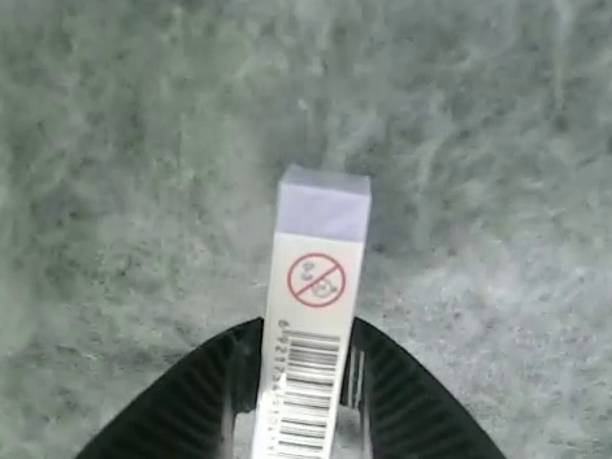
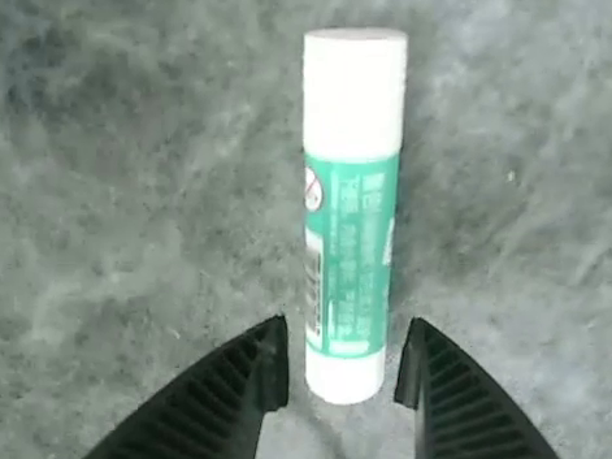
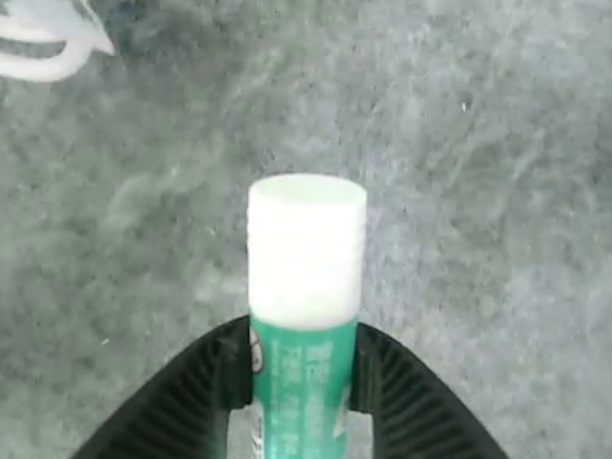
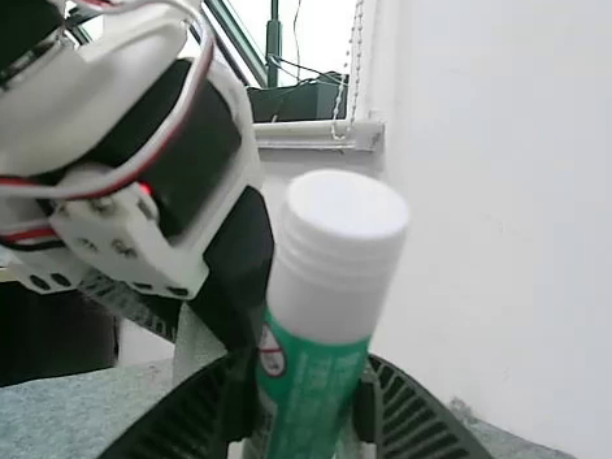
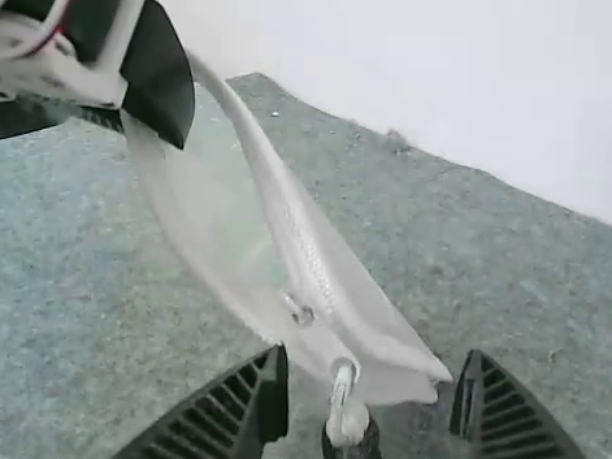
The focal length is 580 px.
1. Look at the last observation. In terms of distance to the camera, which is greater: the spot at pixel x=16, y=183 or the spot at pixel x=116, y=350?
The spot at pixel x=16, y=183 is farther.
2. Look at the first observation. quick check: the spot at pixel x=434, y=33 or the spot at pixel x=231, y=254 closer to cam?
the spot at pixel x=434, y=33
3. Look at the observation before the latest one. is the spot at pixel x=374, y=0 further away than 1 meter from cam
no
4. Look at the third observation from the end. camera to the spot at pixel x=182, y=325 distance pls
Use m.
0.215 meters.
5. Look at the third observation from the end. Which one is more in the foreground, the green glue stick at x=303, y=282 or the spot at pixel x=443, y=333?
That would be the green glue stick at x=303, y=282.
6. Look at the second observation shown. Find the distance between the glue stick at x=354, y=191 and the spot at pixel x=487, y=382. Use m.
Around 0.045 meters, point to point.
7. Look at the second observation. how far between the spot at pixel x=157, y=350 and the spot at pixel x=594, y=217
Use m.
About 0.116 meters.
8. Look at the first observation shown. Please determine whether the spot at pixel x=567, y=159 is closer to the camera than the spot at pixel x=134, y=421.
no
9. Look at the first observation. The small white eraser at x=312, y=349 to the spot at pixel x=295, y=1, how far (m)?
Close to 0.066 meters.
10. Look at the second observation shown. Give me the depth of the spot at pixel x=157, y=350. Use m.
Depth: 0.159 meters.
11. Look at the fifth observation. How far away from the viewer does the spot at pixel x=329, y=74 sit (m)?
The spot at pixel x=329, y=74 sits about 0.629 meters away.
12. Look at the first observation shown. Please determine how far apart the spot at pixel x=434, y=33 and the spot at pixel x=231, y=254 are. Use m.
About 0.065 meters apart.
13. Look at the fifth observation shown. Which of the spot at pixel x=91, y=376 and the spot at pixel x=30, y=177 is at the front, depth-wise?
The spot at pixel x=91, y=376 sits closer.
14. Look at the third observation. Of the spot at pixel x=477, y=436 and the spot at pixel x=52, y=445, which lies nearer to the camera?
Looks like the spot at pixel x=477, y=436.
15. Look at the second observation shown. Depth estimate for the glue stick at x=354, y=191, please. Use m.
I'd estimate 0.119 meters.
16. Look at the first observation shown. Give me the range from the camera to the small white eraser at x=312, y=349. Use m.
Maybe 0.120 meters.
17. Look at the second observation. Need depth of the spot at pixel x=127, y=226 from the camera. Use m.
Its depth is about 0.145 meters.
